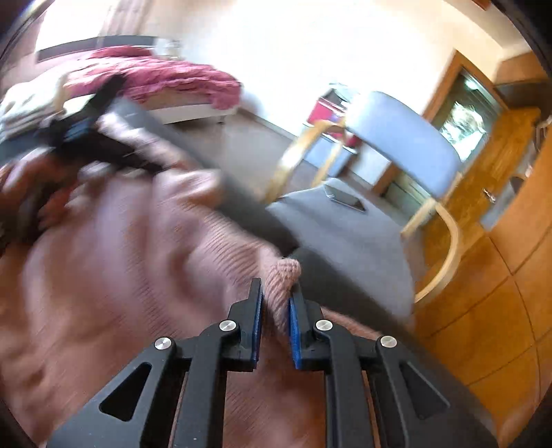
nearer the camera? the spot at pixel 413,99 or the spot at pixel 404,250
the spot at pixel 404,250
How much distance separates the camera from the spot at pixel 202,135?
approx. 5 feet
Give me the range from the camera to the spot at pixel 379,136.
approx. 2 feet
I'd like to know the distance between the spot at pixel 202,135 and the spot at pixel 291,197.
approx. 5 feet
